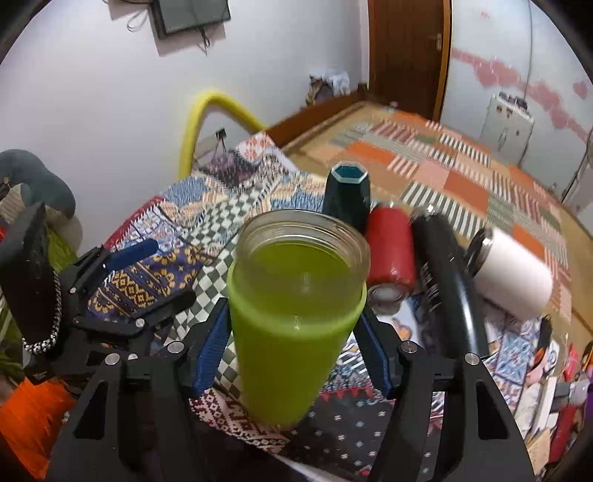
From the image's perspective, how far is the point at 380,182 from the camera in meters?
0.660

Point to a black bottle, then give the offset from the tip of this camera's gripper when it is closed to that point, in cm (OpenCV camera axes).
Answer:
[444, 274], offset (16.0, -0.6, 6.9)

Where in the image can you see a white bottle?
[512, 274]

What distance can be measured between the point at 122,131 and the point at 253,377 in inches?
46.04

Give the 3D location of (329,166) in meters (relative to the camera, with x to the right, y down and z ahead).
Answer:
(0.132, -0.266, 0.735)

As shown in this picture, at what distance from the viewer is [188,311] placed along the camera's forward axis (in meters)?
0.262

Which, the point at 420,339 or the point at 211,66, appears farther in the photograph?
the point at 211,66

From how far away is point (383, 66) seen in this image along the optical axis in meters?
1.847

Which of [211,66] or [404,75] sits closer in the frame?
[211,66]

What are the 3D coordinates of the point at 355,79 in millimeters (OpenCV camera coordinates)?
(754, -1903, 2050)

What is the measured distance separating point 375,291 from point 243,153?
1.967 feet

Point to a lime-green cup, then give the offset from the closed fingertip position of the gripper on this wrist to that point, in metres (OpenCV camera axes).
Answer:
[292, 333], offset (0.000, -0.005, -0.051)

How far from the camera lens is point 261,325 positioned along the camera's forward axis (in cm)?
8.1

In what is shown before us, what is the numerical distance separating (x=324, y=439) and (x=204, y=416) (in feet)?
0.626

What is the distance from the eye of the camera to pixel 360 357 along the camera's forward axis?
0.692 ft

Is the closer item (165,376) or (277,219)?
(165,376)

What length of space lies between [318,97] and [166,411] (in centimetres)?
200.5

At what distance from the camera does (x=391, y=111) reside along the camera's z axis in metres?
1.044

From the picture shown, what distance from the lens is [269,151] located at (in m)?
0.678

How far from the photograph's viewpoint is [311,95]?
63.13 inches
